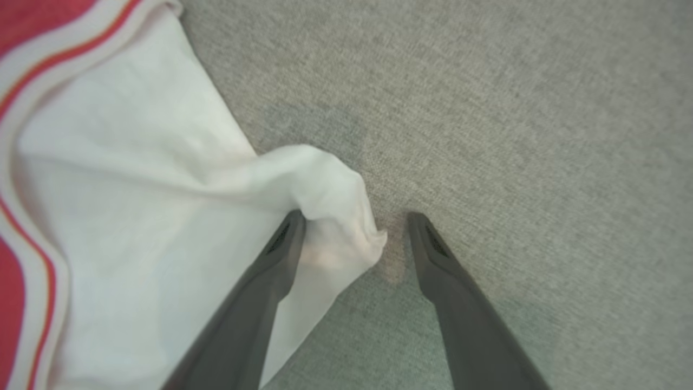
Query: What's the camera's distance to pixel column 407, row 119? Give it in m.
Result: 0.110 meters.
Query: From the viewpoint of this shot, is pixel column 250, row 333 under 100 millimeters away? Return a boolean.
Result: True
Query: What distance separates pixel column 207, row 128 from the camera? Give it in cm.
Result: 11.3 centimeters.
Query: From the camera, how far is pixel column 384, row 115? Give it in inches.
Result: 4.4 inches.
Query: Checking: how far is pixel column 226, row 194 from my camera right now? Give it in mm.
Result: 113 millimeters.
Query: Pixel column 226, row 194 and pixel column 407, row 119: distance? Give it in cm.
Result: 8.3 centimeters.
